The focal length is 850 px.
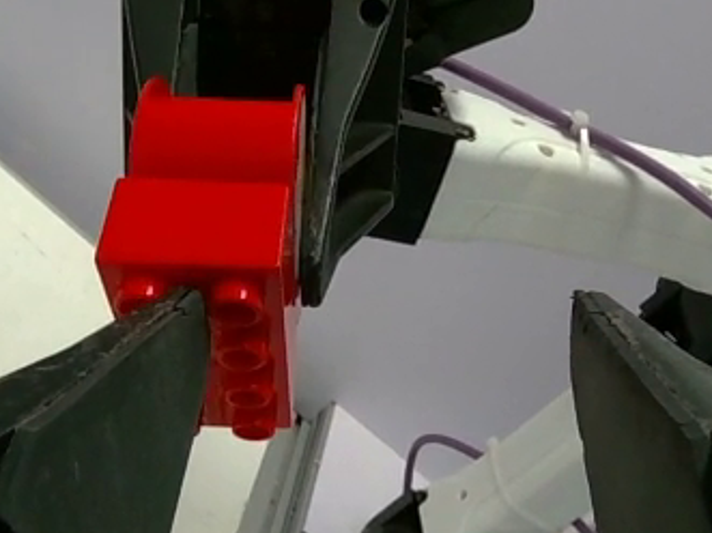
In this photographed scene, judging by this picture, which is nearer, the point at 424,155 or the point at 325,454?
the point at 424,155

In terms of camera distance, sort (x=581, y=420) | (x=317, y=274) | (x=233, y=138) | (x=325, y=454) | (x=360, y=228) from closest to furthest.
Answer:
(x=581, y=420), (x=233, y=138), (x=317, y=274), (x=360, y=228), (x=325, y=454)

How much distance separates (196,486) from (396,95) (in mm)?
471

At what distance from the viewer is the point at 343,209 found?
247 millimetres

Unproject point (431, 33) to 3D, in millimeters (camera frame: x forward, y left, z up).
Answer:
(330, -30, 93)

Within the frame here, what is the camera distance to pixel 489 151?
1.167 feet

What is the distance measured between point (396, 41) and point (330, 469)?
596 millimetres

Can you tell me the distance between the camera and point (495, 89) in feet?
1.233

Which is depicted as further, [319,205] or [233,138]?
[319,205]

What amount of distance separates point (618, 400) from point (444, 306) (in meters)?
0.706

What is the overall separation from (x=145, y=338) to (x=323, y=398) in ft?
2.470

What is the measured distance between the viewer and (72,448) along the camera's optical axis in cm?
9.7

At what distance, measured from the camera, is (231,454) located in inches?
27.66

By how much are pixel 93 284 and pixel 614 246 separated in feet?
1.544

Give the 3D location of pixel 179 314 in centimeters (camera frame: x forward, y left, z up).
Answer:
(13.6, 2.8, -0.7)

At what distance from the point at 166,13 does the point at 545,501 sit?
37.5cm

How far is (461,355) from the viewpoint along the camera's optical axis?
834mm

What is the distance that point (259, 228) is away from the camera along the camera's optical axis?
0.151m

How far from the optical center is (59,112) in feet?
2.520

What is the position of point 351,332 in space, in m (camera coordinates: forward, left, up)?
(0.834, 0.003, -0.063)

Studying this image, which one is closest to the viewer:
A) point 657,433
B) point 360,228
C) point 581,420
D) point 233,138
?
point 657,433

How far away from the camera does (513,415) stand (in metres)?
0.856

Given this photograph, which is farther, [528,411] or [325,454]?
[528,411]
